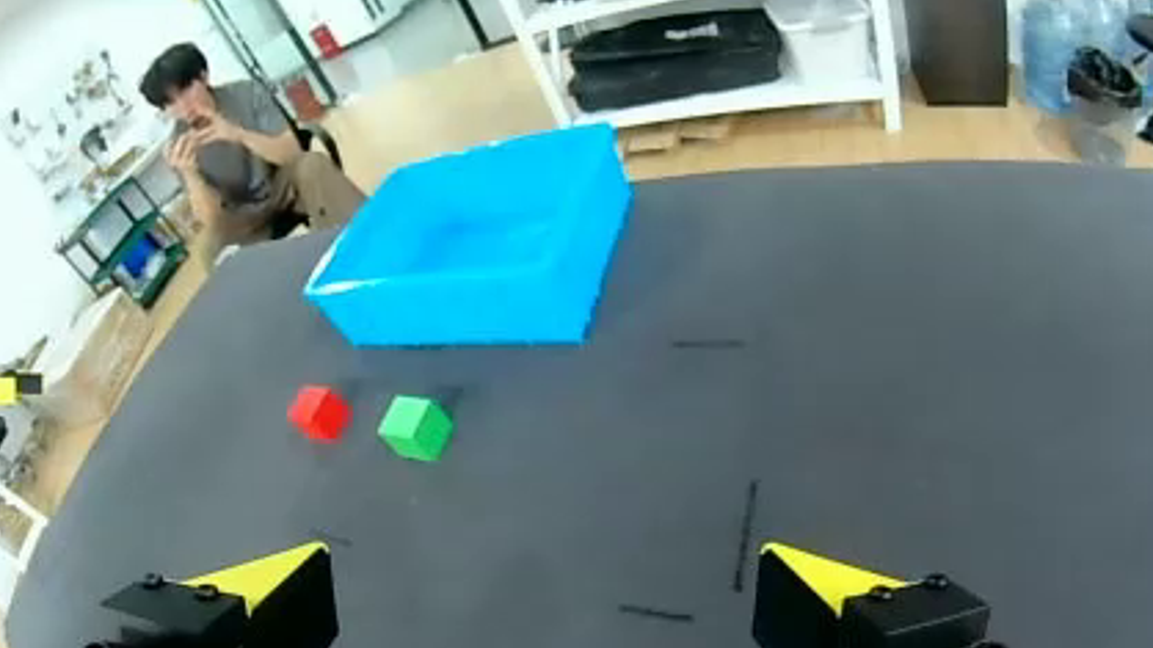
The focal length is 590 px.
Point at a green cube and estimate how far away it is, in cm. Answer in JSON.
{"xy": [415, 426], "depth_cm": 35.6}
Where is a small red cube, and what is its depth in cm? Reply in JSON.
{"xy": [315, 412], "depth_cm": 40.5}
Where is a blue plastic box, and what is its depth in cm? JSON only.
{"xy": [481, 246], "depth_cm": 50.7}
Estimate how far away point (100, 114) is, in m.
3.23
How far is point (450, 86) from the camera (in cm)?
315.8
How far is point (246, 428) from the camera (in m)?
0.48
